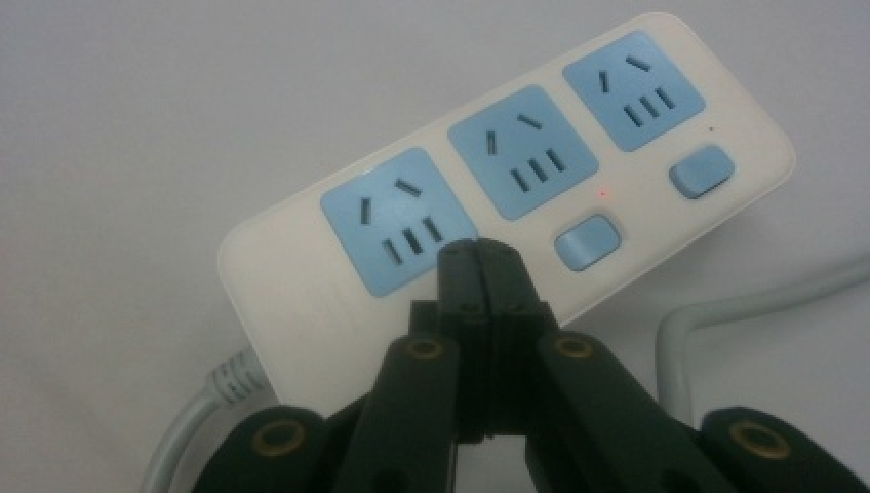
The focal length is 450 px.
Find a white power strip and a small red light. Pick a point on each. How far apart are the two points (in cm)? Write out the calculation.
White power strip: at (657, 132), depth ≈ 13.4 cm
Small red light: at (602, 192), depth ≈ 12.9 cm
Difference in the image plane ≈ 2.7 cm
Depth difference = 13.4 - 12.9 = 0.5 cm
Distance = √(difference in the image plane² + depth difference²) = √(2.7² + 0.5²) = 2.7 cm
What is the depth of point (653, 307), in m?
0.150
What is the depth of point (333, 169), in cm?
16.1
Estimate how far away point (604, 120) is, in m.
0.135
